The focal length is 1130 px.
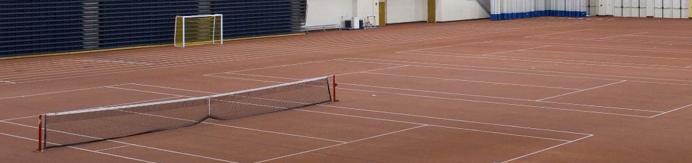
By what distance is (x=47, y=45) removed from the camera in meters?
43.1

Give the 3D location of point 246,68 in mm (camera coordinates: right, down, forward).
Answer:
(-3206, -423, 36731)

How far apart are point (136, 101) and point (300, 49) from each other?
1714 cm

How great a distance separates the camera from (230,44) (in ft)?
156

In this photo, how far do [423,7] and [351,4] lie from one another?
7.60 metres

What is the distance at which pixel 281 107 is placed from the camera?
26.0 metres

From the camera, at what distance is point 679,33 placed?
170ft

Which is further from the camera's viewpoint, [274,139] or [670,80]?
[670,80]

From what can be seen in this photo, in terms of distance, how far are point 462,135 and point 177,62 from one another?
19.3 meters

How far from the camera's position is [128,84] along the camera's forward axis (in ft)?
105

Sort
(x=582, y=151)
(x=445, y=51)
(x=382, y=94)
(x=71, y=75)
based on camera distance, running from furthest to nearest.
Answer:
1. (x=445, y=51)
2. (x=71, y=75)
3. (x=382, y=94)
4. (x=582, y=151)

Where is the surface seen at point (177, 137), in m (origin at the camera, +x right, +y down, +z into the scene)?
(-3.21, 1.07, 21.87)

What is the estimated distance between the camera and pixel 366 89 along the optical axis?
29928 millimetres

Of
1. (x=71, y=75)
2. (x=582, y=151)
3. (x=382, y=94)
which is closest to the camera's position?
(x=582, y=151)

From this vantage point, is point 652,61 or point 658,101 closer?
point 658,101

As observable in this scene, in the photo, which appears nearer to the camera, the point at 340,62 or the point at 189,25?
the point at 340,62

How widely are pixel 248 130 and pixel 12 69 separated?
17280 mm

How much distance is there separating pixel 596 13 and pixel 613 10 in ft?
4.04

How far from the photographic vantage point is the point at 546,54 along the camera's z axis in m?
40.8

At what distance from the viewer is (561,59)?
38625 mm

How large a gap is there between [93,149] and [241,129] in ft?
10.7

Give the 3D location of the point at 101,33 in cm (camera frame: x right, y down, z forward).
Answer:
(-960, -191, 4521)

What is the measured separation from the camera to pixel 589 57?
129 ft
